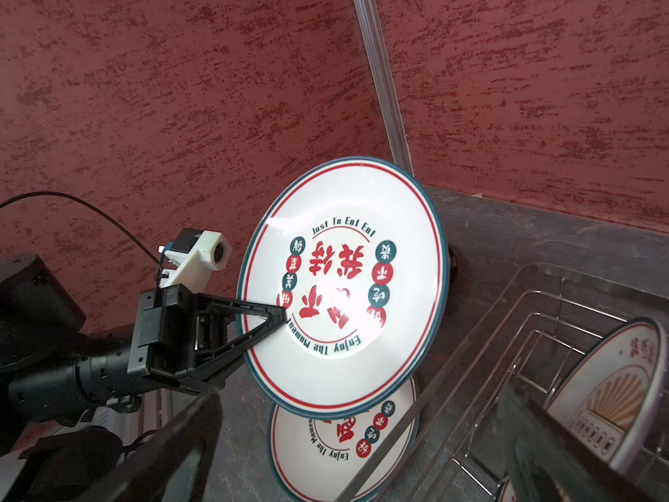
> What depth would a depth sensor at the camera report for the point at <129, 138>, in m?
0.505
> Check whether the distance from the camera to the point at <425, 419> is below 0.17m.
No.
> Measure the point at <325, 140> to the point at <425, 419>, straight line. Use m.
0.574
> Looking at this photo, what's the depth of the point at <53, 477>, in m?
0.288
> Estimate how far from the lens the point at <140, 169> is. Use m.
0.525
> Seen from the camera, which is farther off, the point at <325, 140> or the point at <581, 24>?
point at <325, 140>
